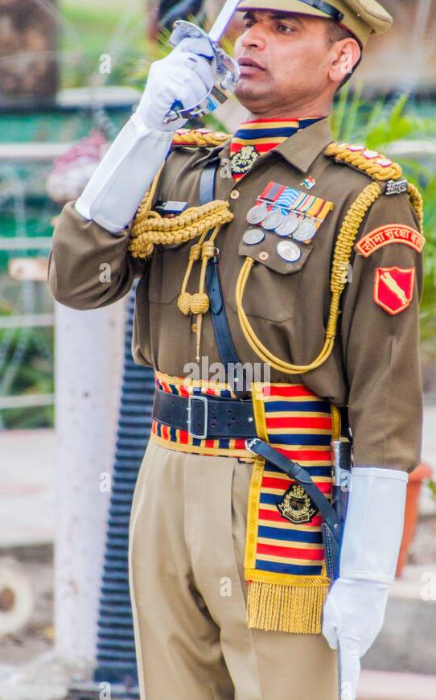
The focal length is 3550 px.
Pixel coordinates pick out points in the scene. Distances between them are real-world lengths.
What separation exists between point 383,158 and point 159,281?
50cm

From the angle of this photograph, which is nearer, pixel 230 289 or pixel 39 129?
pixel 230 289

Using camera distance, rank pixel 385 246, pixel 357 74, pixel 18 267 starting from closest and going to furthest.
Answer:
pixel 385 246
pixel 18 267
pixel 357 74

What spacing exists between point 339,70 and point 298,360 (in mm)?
597

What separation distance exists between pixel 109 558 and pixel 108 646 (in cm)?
26

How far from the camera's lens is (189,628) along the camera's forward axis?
671 cm

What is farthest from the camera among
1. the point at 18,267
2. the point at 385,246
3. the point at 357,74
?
the point at 357,74

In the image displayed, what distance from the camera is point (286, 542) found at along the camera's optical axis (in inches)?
260

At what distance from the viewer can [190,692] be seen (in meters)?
6.72

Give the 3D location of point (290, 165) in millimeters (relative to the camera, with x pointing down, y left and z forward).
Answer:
(-350, -138, 6742)

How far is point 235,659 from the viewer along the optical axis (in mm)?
6639

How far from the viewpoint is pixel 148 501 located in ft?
22.2

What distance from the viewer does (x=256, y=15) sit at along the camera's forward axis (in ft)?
22.0

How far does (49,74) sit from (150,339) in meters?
14.2

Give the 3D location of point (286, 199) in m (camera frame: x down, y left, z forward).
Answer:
(-0.28, -0.13, 6.65)

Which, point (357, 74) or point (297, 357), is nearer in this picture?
point (297, 357)

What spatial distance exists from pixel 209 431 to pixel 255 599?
0.33m

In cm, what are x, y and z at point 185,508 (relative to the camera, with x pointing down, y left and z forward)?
(30, 6, 666)

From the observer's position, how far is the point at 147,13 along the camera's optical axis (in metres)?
18.9

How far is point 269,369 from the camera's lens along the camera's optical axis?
6.56 metres

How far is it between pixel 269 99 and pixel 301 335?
475 millimetres

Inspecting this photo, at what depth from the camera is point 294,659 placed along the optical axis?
261 inches

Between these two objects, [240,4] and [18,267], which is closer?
[240,4]
